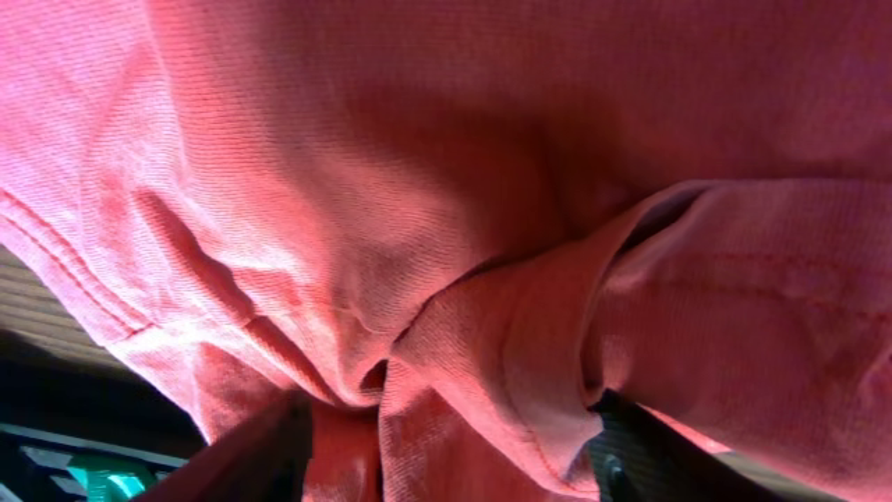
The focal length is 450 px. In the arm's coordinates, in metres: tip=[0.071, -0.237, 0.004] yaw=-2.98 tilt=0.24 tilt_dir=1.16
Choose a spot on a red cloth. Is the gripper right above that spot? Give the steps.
Red cloth: pixel (351, 201)
Going straight down, the gripper lands at: (447, 392)
Offset right in the image ≈ -0.018 m
Offset up in the image ≈ 0.044 m
Image right, in the arm's axes = (cos(yaw), sin(yaw)) = (cos(-2.98), sin(-2.98)) = (-0.987, -0.161)
Image up, in the arm's axes = (-sin(yaw), cos(yaw)) = (0.161, -0.987)
Move = offset right * image right + offset up * image up = -0.018 * (-0.987, -0.161) + 0.044 * (0.161, -0.987) = (0.025, -0.041) m
New position = tip + move = (0.071, -0.237) + (0.025, -0.041) = (0.096, -0.278) m
Length of the move = sqrt(0.025^2 + (-0.041)^2) = 0.048 m
Lined up (within 0.02 m)? 0.048 >= 0.02, so no
